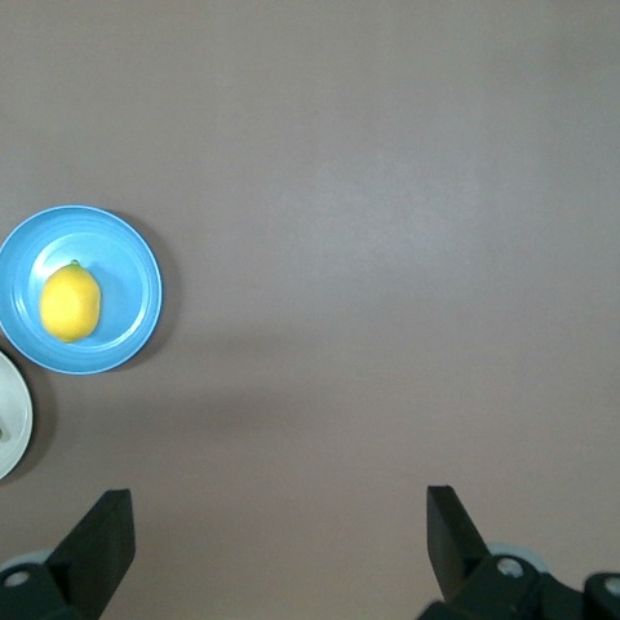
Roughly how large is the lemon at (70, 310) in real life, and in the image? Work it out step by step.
Actual size ≈ 8.7 cm
Edges: (70, 264), (70, 341)
Apparent size = 341 − 264 = 77 px
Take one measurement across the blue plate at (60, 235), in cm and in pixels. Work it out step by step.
Actual size ≈ 19.7 cm
Edges: (76, 206), (76, 373)
Apparent size = 373 − 206 = 167 px
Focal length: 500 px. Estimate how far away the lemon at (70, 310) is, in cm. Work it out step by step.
Distance from the camera = focal length × actual size ÷ apparent size = 500 × 8.7 ÷ 77 = 56.5 cm
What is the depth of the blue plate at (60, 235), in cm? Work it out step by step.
Distance from the camera = focal length × actual size ÷ apparent size = 500 × 19.7 ÷ 167 = 59.0 cm
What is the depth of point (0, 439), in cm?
60.6
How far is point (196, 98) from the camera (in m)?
0.590
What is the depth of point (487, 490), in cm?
63.7
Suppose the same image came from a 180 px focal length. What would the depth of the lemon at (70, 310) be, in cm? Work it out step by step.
Distance from the camera = focal length × actual size ÷ apparent size = 180 × 8.7 ÷ 77 = 20.3 cm
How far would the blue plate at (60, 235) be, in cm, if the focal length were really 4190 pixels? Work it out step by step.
Distance from the camera = focal length × actual size ÷ apparent size = 4190 × 19.7 ÷ 167 = 494.3 cm
